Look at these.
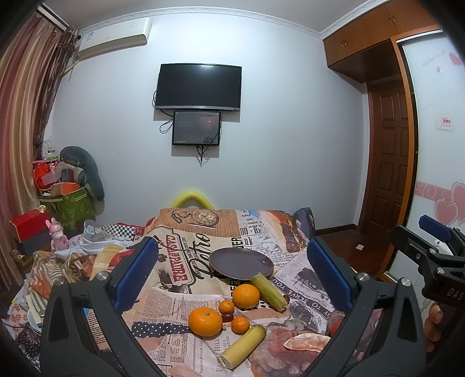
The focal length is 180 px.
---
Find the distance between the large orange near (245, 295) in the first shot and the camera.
13.5 inches

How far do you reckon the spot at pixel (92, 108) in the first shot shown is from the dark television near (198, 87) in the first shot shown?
42.0 inches

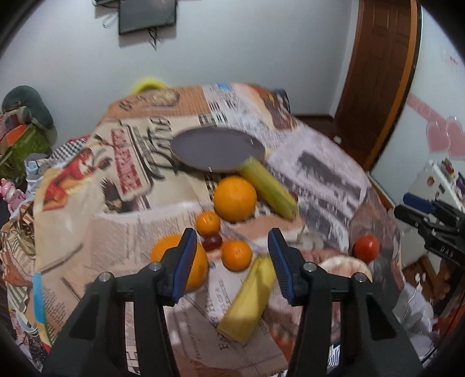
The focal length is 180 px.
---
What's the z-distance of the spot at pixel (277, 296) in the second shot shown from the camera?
7.0 inches

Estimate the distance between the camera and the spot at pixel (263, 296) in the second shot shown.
6.3 inches

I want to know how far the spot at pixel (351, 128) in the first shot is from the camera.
68.6 inches

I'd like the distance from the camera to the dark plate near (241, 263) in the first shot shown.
20.5 inches

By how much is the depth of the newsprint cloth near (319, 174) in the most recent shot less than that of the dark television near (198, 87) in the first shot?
37.6 inches

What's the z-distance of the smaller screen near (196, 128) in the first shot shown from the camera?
53.9 inches

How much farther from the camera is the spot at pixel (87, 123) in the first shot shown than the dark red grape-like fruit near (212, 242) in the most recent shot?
38.8 inches

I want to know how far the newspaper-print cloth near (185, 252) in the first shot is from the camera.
21.8 inches

